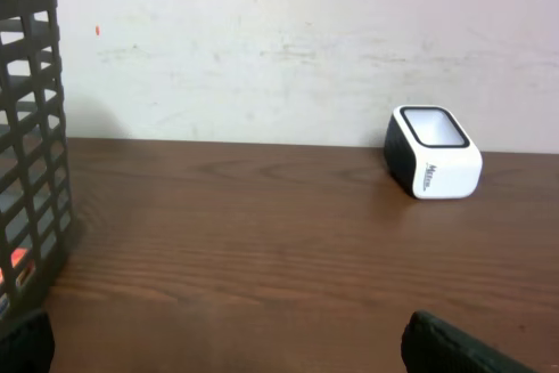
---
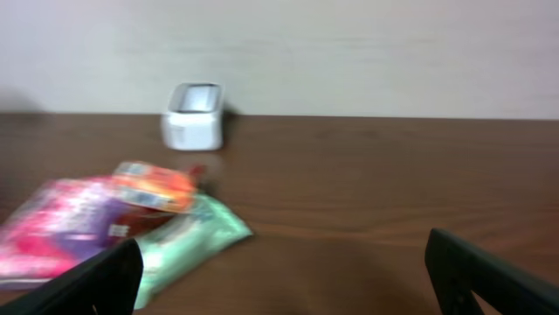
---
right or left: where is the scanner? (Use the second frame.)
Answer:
Left
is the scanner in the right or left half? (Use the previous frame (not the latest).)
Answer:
Right
